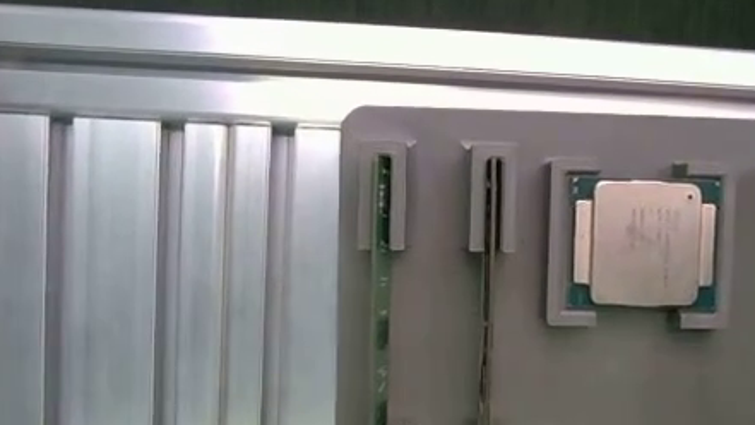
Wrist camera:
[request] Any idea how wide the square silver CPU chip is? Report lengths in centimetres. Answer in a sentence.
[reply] The span of the square silver CPU chip from edge to edge is 4.4 cm.
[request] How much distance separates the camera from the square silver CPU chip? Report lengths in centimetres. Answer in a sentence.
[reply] The depth of the square silver CPU chip is 22.9 cm.
